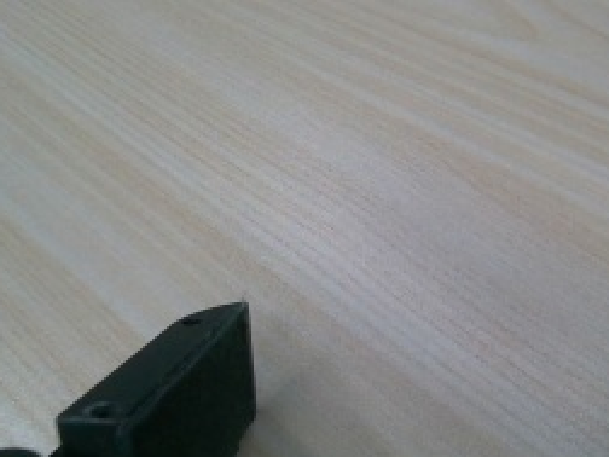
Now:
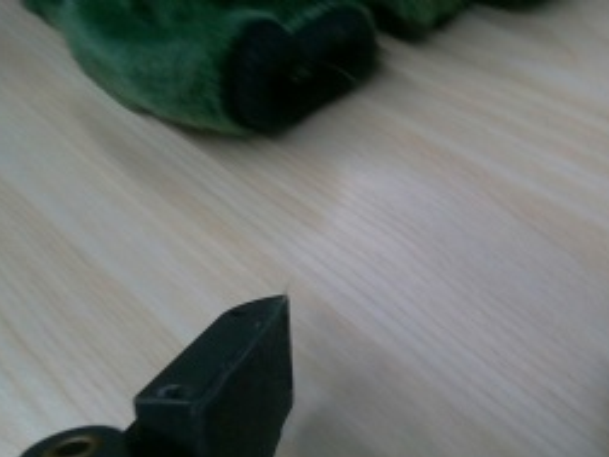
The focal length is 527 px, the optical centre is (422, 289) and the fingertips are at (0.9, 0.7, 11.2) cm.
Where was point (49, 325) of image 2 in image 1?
out of view
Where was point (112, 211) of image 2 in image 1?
[49, 185]
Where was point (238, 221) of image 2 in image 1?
[184, 194]
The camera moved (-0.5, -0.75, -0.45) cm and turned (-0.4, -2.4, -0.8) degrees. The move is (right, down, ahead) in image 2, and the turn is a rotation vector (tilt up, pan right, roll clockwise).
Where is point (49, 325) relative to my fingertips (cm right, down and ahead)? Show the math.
In image 1: out of view, so can't triangulate
Depth by eye ≈ 12.1 cm
Right of the camera = (x - centre x) · depth / focal length = (49 - 422) · 12.1 / 527 = -8.6 cm
Down from the camera = (y - centre y) · depth / focal length = (325 - 289) · 12.1 / 527 = 0.8 cm
From the fingertips = (right, down, depth) - fingertips = (-8.6, 0.8, 12.1) - (0.9, 0.7, 11.2) = (-9.5, 0.1, 0.9) cm
Between the fingers? no
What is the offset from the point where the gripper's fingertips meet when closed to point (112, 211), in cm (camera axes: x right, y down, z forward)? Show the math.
In image 1: (49, 185)
Lens distortion: small
Without the rotation = (49, 185) rotated by (0.4, 2.4, 0.8) degrees = (82, 179)
Disparity in y = 179 - 211 = -32 px
Pixels from centre = 179 - 289 = -110 px
Depth = (focal length · move down - pixels from centre · move ahead) / disparity = (527 · (-0.75) - (-110) · (-0.45)) / (-32) = (-395.25 - 49.5) / (-32) = -444.75 / (-32) = 13.9 cm
Right of the camera = (x - centre x) · depth / focal length = (112 - 422) · 13.9 / 527 = -8.2 cm
Down from the camera = (y - centre y) · depth / focal length = (211 - 289) · 13.9 / 527 = -2.1 cm
From the fingertips = (right, down, depth) - fingertips = (-8.2, -2.1, 13.9) - (0.9, 0.7, 11.2) = (-9.1, -2.8, 2.7) cm
Between the fingers? no
